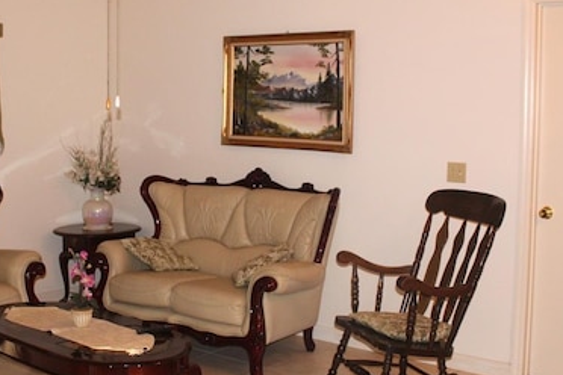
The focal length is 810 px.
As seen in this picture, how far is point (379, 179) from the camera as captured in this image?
17.2 ft

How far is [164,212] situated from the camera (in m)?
5.76

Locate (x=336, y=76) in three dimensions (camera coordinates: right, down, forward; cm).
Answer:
(37, -74, 538)

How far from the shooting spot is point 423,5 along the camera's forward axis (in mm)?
5019

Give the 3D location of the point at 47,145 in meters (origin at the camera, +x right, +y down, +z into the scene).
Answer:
(-1.83, -0.33, 6.22)

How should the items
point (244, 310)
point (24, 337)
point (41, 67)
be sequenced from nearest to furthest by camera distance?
1. point (24, 337)
2. point (244, 310)
3. point (41, 67)

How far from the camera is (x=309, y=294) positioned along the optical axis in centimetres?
510

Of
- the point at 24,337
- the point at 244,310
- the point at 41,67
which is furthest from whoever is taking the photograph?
the point at 41,67

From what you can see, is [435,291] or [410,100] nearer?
[435,291]

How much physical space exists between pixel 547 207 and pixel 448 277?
748 mm

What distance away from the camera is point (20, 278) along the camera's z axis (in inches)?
189

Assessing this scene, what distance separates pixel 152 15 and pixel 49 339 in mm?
3300

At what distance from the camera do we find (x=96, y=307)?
14.1 ft

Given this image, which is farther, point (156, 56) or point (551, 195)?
point (156, 56)

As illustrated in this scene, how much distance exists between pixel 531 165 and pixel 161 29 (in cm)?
307

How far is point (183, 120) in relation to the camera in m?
6.23

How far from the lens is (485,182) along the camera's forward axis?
4848 mm

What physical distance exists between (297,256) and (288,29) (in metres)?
1.60

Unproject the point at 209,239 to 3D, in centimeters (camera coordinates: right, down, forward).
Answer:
(-50, 36, 558)

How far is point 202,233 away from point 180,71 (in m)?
1.37

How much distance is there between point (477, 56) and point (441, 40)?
260 millimetres

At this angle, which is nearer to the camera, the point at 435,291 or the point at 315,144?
the point at 435,291

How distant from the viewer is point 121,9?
6.52 meters
